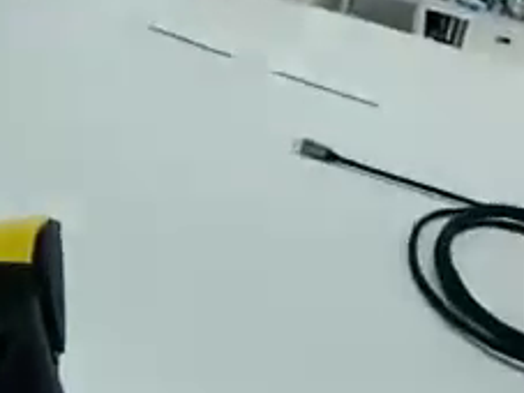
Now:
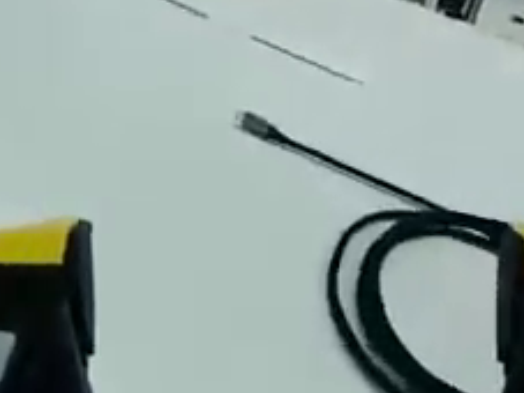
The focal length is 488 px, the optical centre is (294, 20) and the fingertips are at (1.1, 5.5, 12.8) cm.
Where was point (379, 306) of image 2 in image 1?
[458, 280]
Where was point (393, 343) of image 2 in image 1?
[477, 305]
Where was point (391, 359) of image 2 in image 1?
[479, 317]
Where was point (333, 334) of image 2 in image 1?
[427, 306]
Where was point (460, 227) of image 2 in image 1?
[500, 218]
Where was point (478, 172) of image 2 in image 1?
[503, 174]
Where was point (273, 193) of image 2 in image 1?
[332, 205]
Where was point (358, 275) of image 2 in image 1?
[434, 259]
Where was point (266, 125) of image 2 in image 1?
[324, 149]
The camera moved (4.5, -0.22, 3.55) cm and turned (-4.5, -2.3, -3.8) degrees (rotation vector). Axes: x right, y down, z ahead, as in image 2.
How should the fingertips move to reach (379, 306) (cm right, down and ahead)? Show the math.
Match in image 1: (458, 280)
Lens distortion: too large to triangulate
Estimated depth ~ 17.3 cm
Right of the camera ~ 3.5 cm
Down from the camera ~ 11.7 cm
From the fingertips = (right, down, depth) - fingertips = (3.5, 11.7, 17.3) - (1.1, 5.5, 12.8) = (2.4, 6.2, 4.5) cm
Is that point where the fingertips would close? no
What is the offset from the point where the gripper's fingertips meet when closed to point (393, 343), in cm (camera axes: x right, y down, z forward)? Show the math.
Match in image 1: (477, 305)
Lens distortion: too large to triangulate
Estimated depth ~ 15.6 cm
Right of the camera ~ 3.8 cm
Down from the camera ~ 12.5 cm
From the fingertips = (right, down, depth) - fingertips = (3.8, 12.5, 15.6) - (1.1, 5.5, 12.8) = (2.7, 7.0, 2.8) cm
Is that point where the fingertips would close? no
